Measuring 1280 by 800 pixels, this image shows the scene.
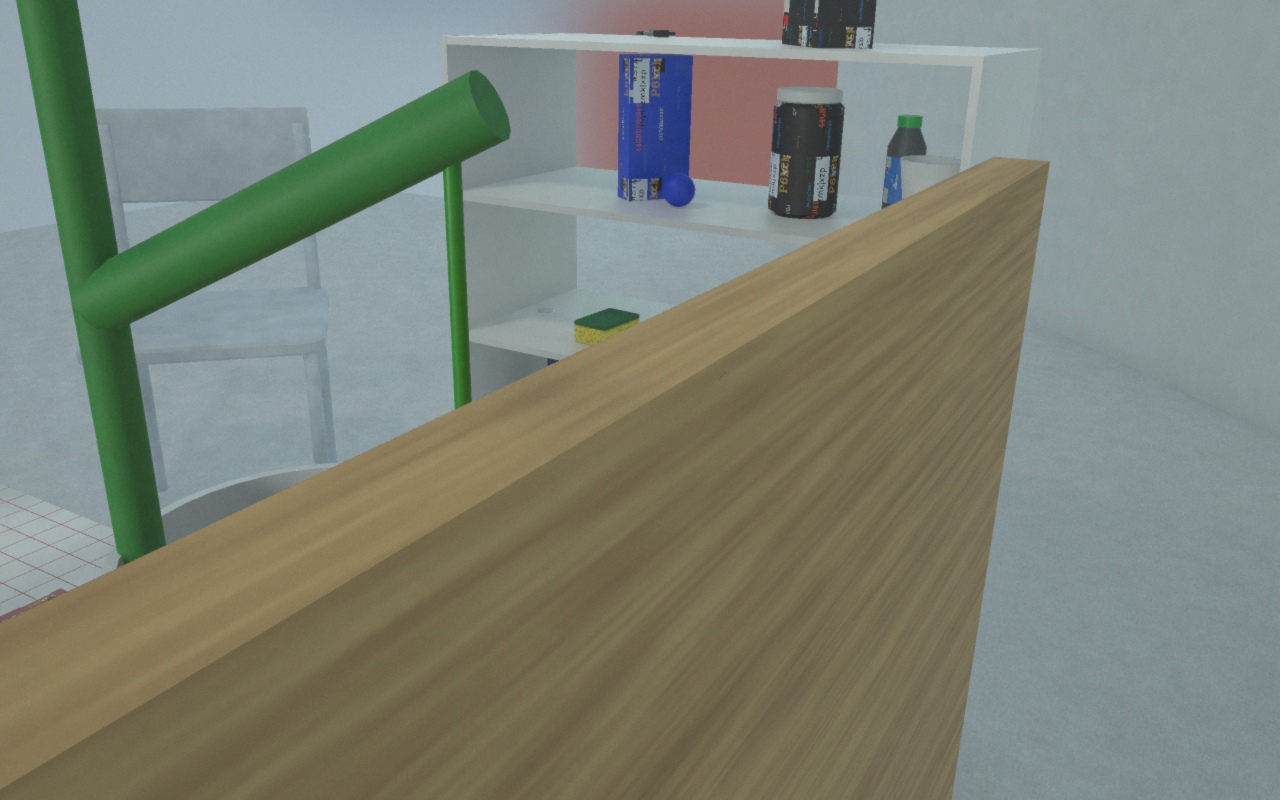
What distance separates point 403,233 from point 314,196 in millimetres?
5078

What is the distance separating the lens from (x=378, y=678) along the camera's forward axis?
0.338ft

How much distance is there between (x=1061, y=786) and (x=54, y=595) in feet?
4.595

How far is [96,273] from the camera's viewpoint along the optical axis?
0.708 feet

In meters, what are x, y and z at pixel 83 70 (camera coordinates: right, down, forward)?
(-0.110, -0.065, 0.206)

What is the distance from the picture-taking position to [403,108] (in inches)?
7.56

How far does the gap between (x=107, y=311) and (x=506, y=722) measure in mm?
143

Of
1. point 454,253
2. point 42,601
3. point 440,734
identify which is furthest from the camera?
point 42,601

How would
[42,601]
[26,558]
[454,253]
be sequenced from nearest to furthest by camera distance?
[454,253] → [42,601] → [26,558]

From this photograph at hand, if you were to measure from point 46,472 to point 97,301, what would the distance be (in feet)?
8.581

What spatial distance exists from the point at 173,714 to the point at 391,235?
5166mm

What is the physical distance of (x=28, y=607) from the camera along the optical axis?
0.618 meters

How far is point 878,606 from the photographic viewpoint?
0.922 feet

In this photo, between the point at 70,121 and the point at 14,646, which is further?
the point at 70,121

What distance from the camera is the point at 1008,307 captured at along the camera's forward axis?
1.189ft

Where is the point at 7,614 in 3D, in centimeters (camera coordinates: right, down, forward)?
(-37.2, 12.6, 61.1)

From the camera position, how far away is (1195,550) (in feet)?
7.254

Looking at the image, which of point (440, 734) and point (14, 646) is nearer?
point (14, 646)

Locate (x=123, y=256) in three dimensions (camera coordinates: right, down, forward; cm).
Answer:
(-10.6, -3.0, 21.4)

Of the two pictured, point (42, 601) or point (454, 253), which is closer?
point (454, 253)

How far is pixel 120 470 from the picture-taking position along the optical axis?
0.761ft

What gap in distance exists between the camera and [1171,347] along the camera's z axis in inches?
125.17

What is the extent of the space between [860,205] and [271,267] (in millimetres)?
3556
